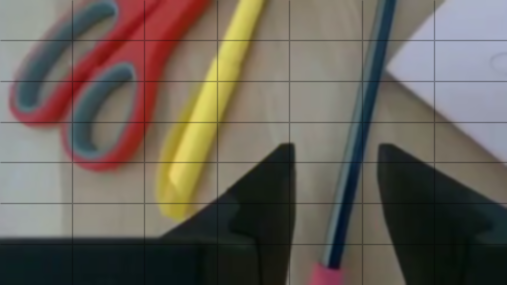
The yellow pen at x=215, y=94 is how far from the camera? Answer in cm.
14.6cm.
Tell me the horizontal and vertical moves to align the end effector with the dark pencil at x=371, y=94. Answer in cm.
1.5cm to the right / 0.9cm up.
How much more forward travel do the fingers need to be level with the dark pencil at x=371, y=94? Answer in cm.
3.5cm.
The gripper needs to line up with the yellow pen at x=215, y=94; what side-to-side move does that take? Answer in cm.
4.5cm to the left.
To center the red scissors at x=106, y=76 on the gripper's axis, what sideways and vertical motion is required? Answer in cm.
9.4cm to the left / 0.9cm up.
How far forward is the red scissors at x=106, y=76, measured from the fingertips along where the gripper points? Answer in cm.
5.5cm.
